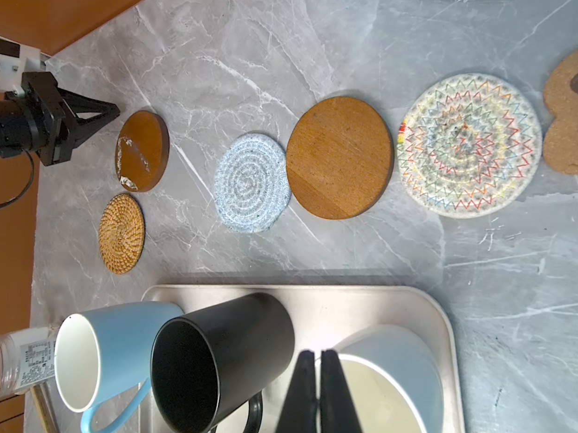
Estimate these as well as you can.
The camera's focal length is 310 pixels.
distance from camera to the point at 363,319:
277 mm
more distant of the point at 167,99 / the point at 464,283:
The point at 167,99
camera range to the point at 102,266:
524 mm
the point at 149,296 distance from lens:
436 mm
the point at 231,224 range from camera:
363 mm
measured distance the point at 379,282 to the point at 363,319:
34 mm
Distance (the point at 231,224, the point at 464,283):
240 mm
